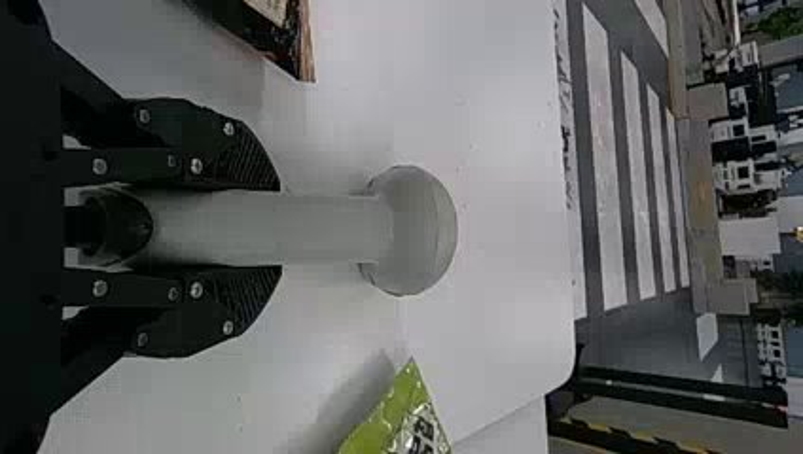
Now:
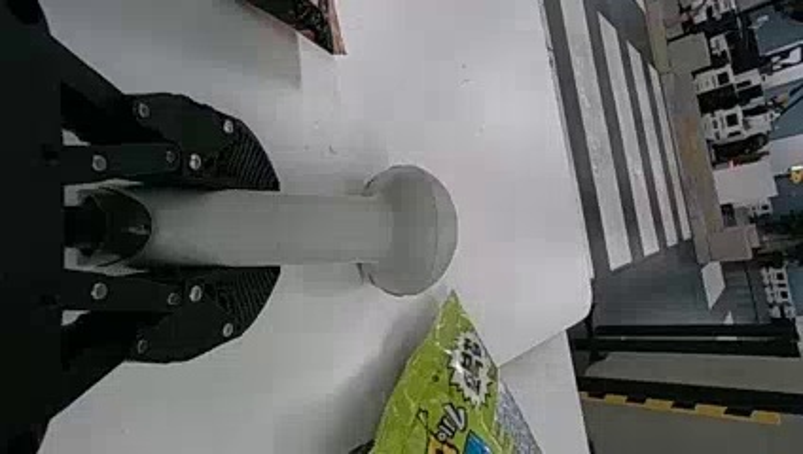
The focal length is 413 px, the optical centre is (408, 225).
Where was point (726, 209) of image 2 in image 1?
[728, 260]
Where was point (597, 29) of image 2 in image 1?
[618, 68]
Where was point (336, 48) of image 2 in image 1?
[303, 74]
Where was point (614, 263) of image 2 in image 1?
[609, 304]
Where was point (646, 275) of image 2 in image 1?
[640, 318]
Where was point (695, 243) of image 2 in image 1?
[693, 291]
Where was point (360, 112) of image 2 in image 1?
[333, 148]
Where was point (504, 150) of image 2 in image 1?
[497, 197]
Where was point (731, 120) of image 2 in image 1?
[743, 172]
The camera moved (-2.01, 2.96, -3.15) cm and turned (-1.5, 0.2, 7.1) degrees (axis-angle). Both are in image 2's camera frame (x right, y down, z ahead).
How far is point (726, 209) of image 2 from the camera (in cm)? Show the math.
In image 1: (728, 260)
Lens distortion: small
Corrected for the turn = (728, 260) rotated by (1.5, -0.2, -7.1) degrees = (727, 210)
Shift in x = 727 - 726 = 1 px, too small to triangulate
Depth by eye ~ 758.4 cm
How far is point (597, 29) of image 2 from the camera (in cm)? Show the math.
In image 1: (618, 68)
Lens distortion: small
Corrected for the turn = (618, 68) rotated by (1.5, -0.2, -7.1) degrees = (597, 31)
Shift in y = 31 - 29 = 2 px, too small to triangulate
Depth by eye ~ 359.4 cm
